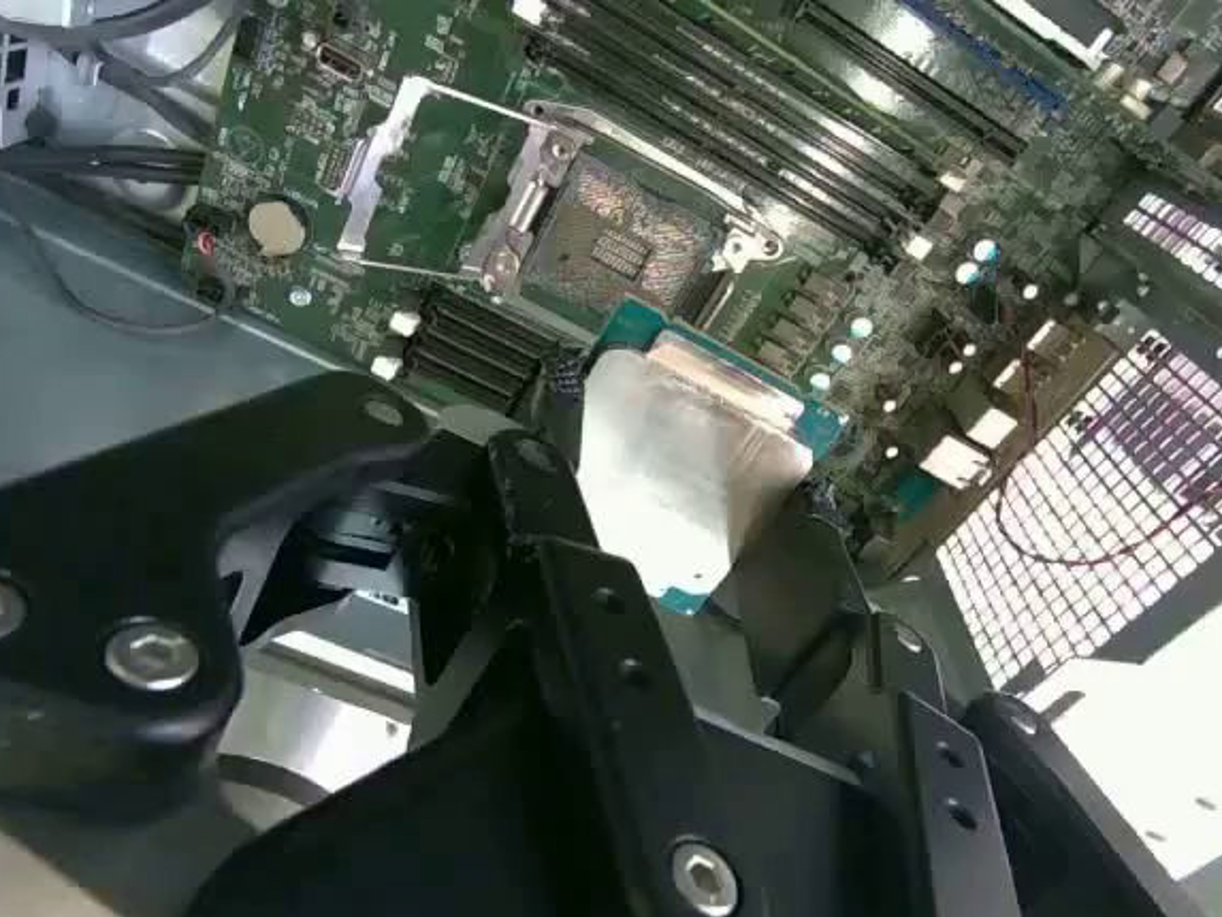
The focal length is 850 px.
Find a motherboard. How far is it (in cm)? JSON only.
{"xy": [854, 190], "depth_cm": 29.3}
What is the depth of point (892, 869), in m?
0.077
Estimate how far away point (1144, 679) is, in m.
0.231
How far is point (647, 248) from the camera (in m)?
0.303
